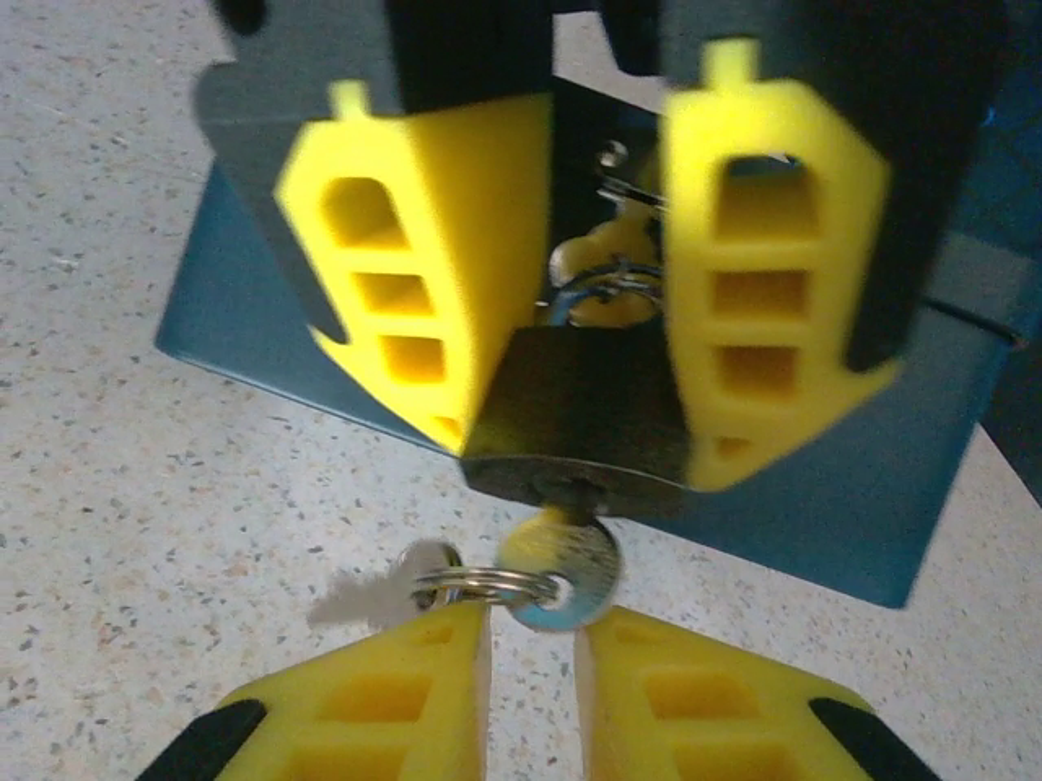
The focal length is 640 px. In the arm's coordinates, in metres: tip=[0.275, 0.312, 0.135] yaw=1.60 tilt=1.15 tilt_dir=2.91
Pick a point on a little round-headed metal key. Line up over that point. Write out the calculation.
Little round-headed metal key: at (565, 562)
Going straight down, the gripper lands at: (532, 633)
Offset right in the picture ≈ -0.004 m
Offset up in the picture ≈ 0.004 m
Picture right, in the arm's axes = (cos(yaw), sin(yaw)) = (cos(1.60), sin(1.60)) = (-0.029, 1.000)
Picture up, in the arm's axes = (-sin(yaw), cos(yaw)) = (-1.000, -0.029)
Move = offset right * picture right + offset up * picture up = -0.004 * (-0.029, 1.000) + 0.004 * (-1.000, -0.029) = (-0.004, -0.004) m
Target = tip + move = (0.275, 0.312) + (-0.004, -0.004) = (0.271, 0.308) m
Length of the move = sqrt((-0.004)^2 + (-0.004)^2) = 0.006 m
Lined up before moving (within 0.02 m)? 0.006 < 0.02, so yes
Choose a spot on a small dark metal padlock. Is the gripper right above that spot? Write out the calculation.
Small dark metal padlock: at (562, 391)
Going straight down, the gripper lands at: (532, 633)
Offset right in the picture ≈ -0.009 m, ignoring height (the point only appears right of the landing spot because of the viewpoint)
Offset up in the picture ≈ 0.024 m
Picture right, in the arm's axes = (cos(yaw), sin(yaw)) = (cos(1.60), sin(1.60)) = (-0.029, 1.000)
Picture up, in the arm's axes = (-sin(yaw), cos(yaw)) = (-1.000, -0.029)
Move = offset right * picture right + offset up * picture up = -0.009 * (-0.029, 1.000) + 0.024 * (-1.000, -0.029) = (-0.024, -0.010) m
Target = tip + move = (0.275, 0.312) + (-0.024, -0.010) = (0.251, 0.302) m
Length of the move = sqrt((-0.024)^2 + (-0.010)^2) = 0.026 m
Lined up (within 0.02 m)? 0.026 >= 0.02, so no
